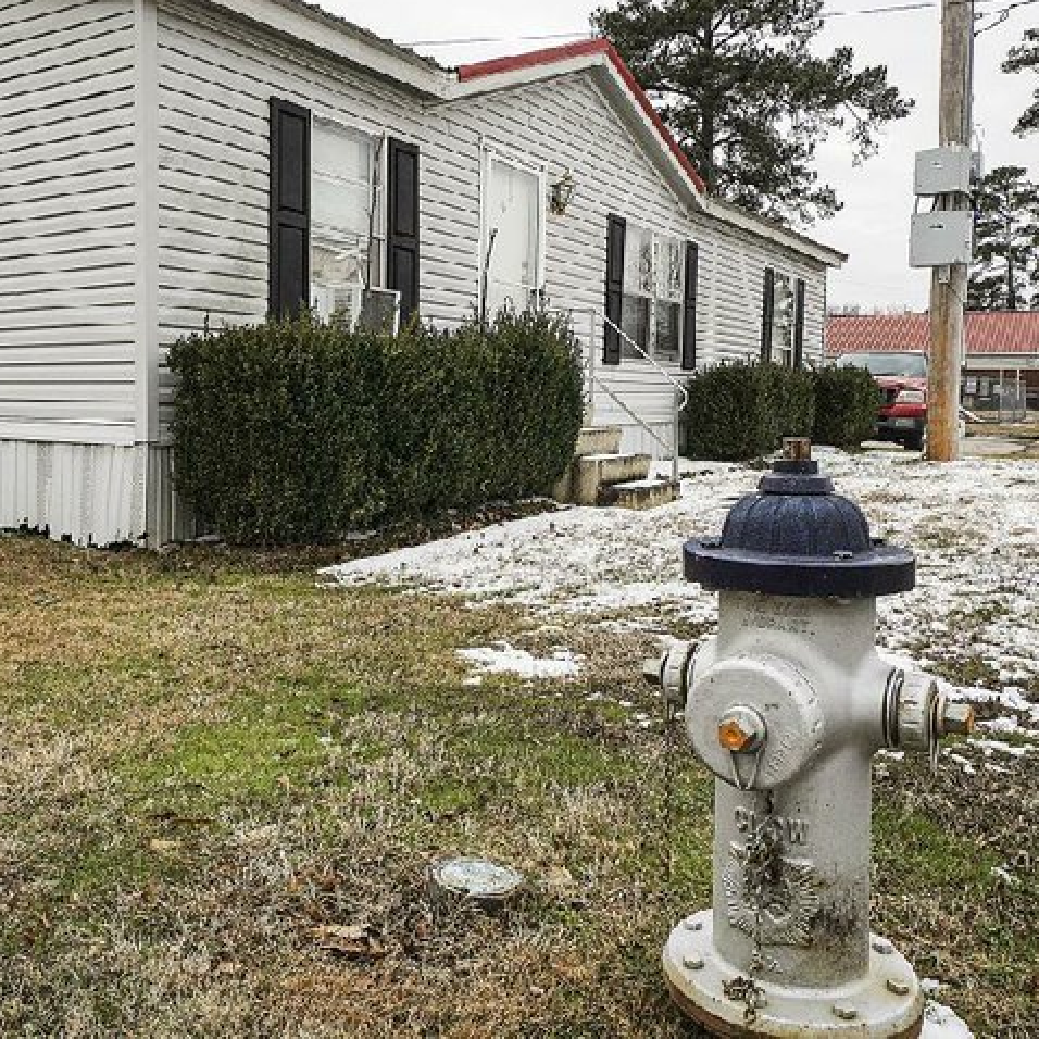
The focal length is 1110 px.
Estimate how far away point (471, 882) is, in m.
2.35
